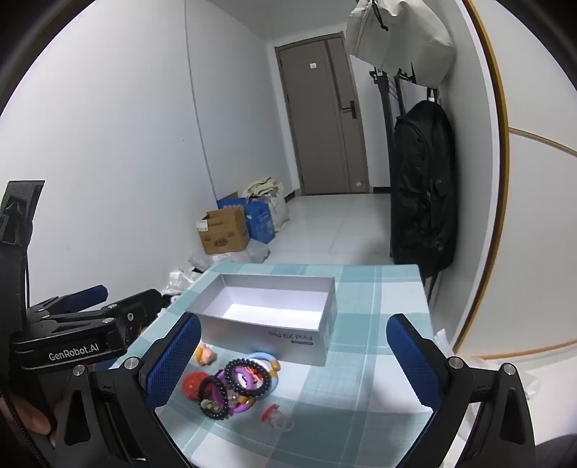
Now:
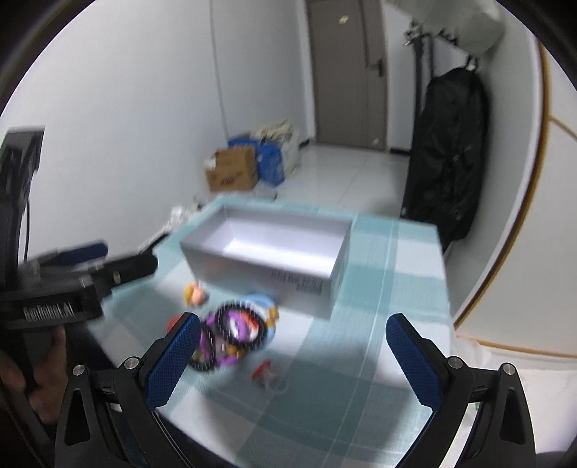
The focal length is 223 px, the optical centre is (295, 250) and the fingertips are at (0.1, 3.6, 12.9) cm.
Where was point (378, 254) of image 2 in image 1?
[364, 300]
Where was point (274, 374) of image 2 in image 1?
[280, 415]
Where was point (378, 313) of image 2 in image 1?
[367, 354]
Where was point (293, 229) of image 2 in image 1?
[284, 290]
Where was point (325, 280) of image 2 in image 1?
[314, 332]
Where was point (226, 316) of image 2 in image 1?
[234, 372]
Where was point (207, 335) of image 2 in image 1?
[219, 387]
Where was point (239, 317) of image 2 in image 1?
[245, 371]
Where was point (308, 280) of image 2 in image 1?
[300, 334]
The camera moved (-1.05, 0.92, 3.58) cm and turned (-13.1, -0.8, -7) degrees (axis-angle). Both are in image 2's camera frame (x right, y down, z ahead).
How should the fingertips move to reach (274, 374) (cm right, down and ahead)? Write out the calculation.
Match in image 1: (280, 415)
Lens distortion: too large to triangulate
Depth ≈ 17.1 cm
Right of the camera ≈ -1.8 cm
Down from the camera ≈ 10.8 cm
From the fingertips = (right, down, depth) − fingertips = (-1.8, 10.8, 17.1) − (0.1, 3.6, 12.9) = (-1.9, 7.2, 4.2) cm
Would closing now pinch that exact spot? no
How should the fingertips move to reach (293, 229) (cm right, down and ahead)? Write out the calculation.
Match in image 1: (284, 290)
Lens distortion: small
With the camera's turn undone = (284, 290) rotated by (13.1, 0.8, 7) degrees = (286, 237)
Shift in y = 237 − 229 = 8 px, too small to triangulate
Depth ≈ 27.9 cm
Right of the camera = (x − centre x) × depth / focal length = (293 − 295) × 27.9 / 223 = -0.3 cm
Down from the camera = (y − centre y) × depth / focal length = (229 − 250) × 27.9 / 223 = -2.6 cm
From the fingertips = (right, down, depth) − fingertips = (-0.3, -2.6, 27.9) − (0.1, 3.6, 12.9) = (-0.4, -6.2, 15.0) cm
Would closing now pinch that exact spot? no
